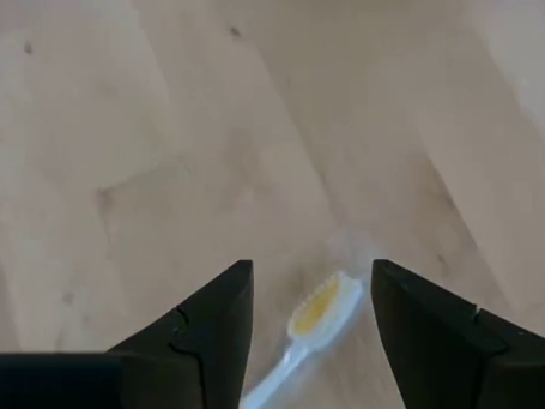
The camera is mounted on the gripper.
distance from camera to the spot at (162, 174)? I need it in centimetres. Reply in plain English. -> In this image, the depth of the spot at (162, 174) is roughly 17 cm.
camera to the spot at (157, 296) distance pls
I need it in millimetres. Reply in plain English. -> The range from the camera to the spot at (157, 296) is 157 mm.
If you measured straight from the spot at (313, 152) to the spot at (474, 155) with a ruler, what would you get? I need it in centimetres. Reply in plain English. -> distance from the spot at (313, 152) to the spot at (474, 155) is roughly 7 cm
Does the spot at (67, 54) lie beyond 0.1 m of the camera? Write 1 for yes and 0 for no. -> 1
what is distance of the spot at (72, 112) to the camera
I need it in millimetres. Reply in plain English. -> The z-distance from the camera to the spot at (72, 112) is 177 mm.
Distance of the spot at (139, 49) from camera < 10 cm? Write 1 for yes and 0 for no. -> 0
